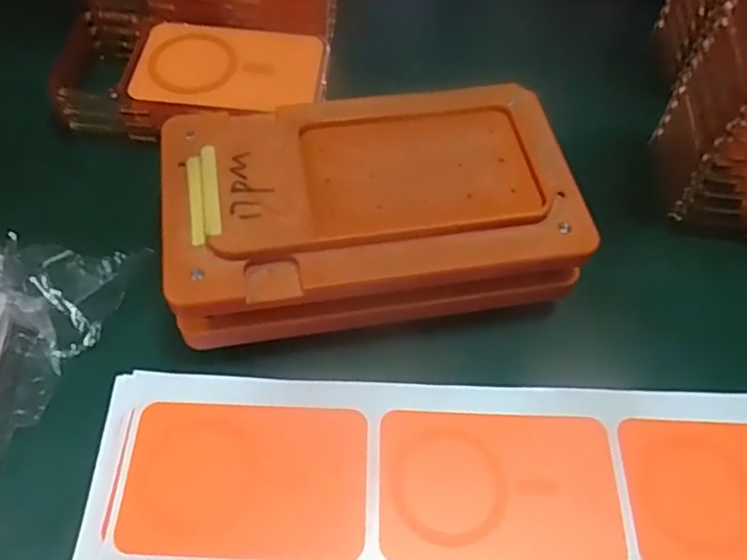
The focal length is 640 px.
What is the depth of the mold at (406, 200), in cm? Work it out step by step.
Edges: (161, 254), (591, 214)
Actual size ≈ 22.4 cm
Size in the image = √((591 - 161)² + (254 - 214)²) = 432 px
Depth = focal length · actual size / size in the image = 640 · 22.4 / 432 = 33.2 cm
